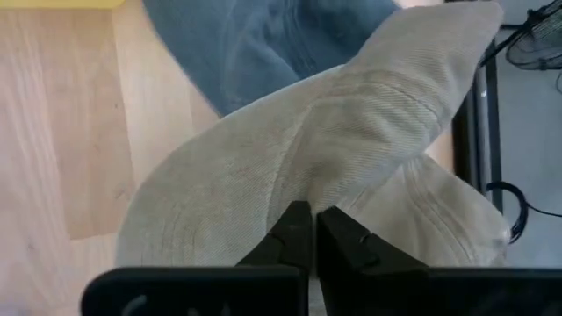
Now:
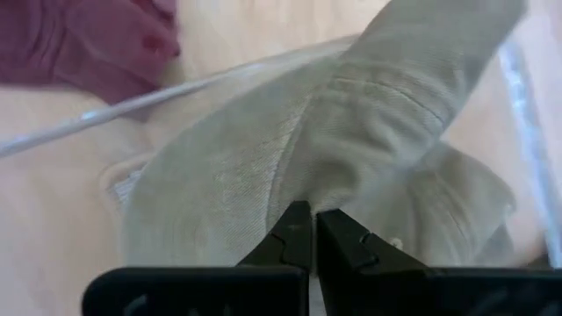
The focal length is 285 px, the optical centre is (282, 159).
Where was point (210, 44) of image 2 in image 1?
out of view
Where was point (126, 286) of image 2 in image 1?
on the gripper
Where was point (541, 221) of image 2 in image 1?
out of view
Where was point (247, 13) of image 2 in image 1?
out of view
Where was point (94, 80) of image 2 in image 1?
out of view
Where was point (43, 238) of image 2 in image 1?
out of view
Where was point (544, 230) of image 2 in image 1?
out of view
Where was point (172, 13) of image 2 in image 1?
out of view
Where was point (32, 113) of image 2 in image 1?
out of view
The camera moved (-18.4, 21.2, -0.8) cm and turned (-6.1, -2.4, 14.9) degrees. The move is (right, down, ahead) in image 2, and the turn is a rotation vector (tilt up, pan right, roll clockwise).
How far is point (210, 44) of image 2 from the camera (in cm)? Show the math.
In image 1: out of view, so can't triangulate
Estimated depth ~ 19.8 cm
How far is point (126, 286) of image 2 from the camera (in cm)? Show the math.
In image 1: it moves with the camera, so can't triangulate
Estimated depth ~ 3.5 cm
